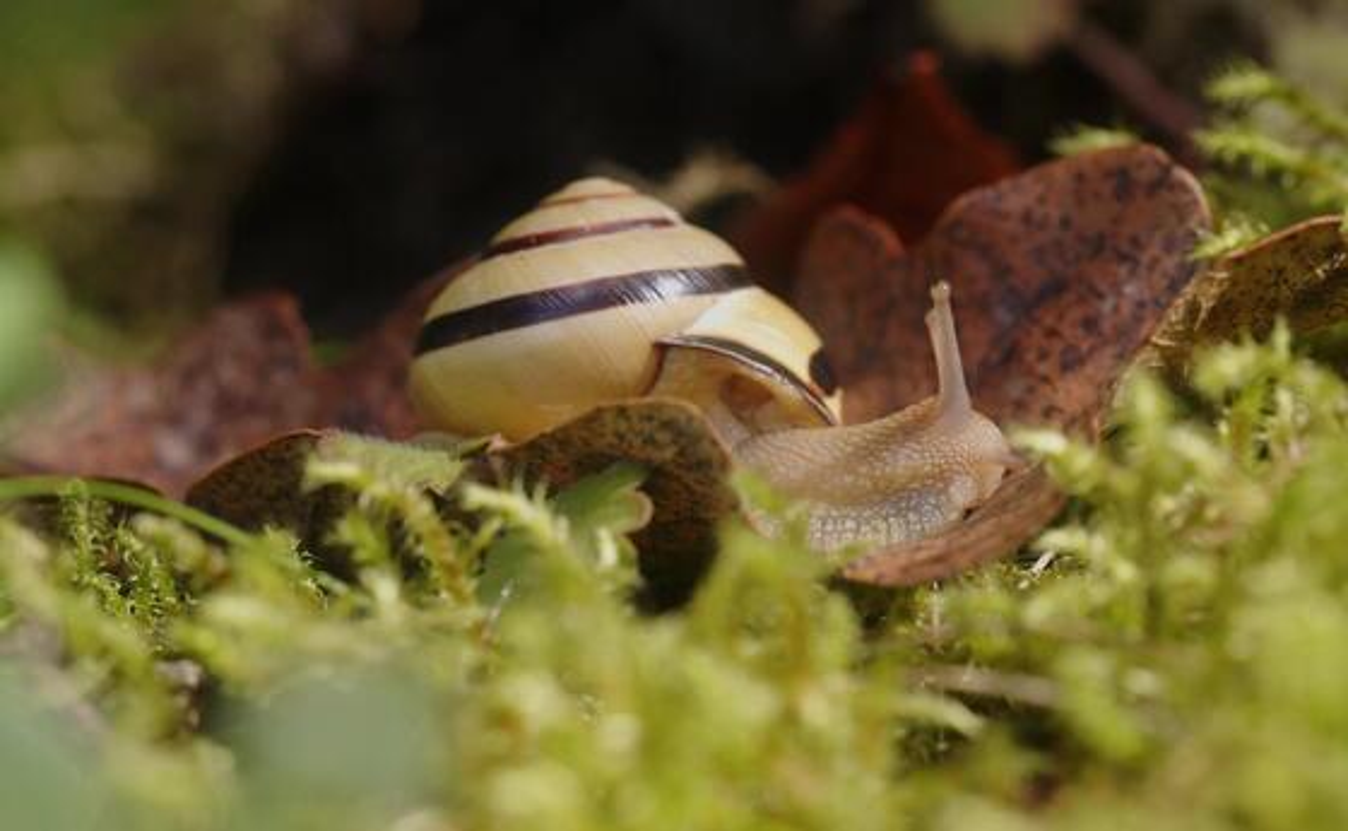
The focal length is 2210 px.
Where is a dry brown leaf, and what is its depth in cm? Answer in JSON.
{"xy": [1014, 316], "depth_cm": 10.7}
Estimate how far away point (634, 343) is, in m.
0.10
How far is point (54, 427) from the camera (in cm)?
12.9
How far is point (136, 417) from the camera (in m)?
0.13
